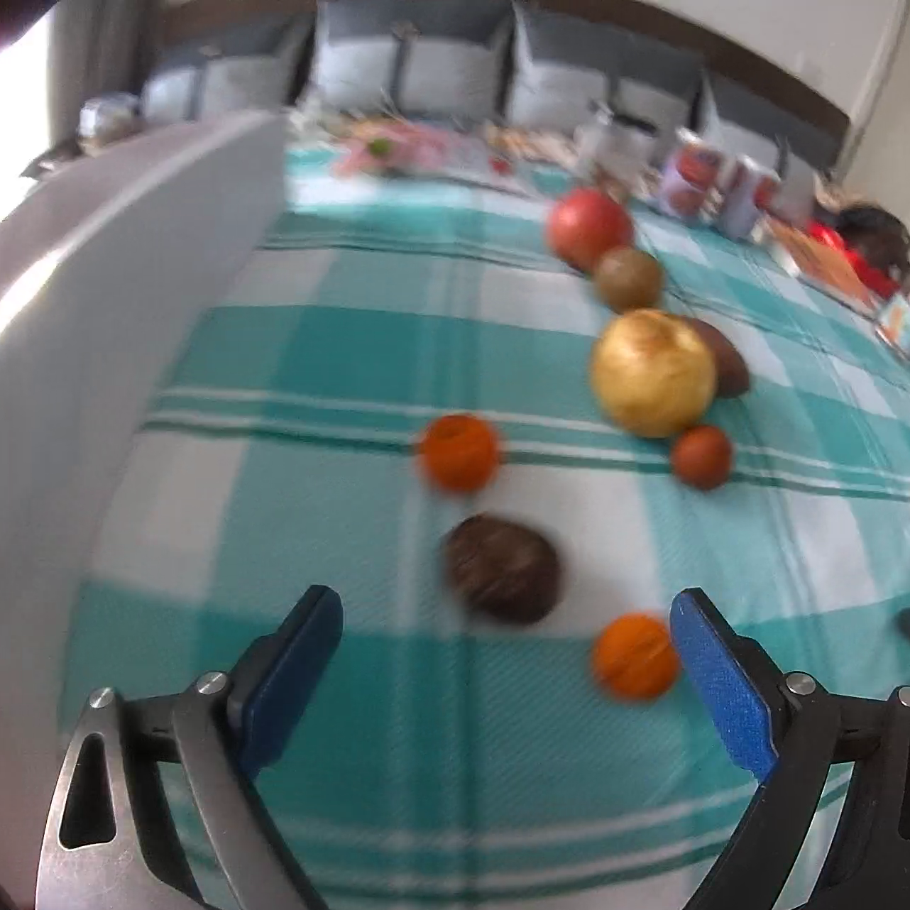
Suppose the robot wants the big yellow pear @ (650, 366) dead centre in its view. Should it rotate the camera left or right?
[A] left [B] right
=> B
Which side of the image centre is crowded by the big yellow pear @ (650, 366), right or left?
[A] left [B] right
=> B
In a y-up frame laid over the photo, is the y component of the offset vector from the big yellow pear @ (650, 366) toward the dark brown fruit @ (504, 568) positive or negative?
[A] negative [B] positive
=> A
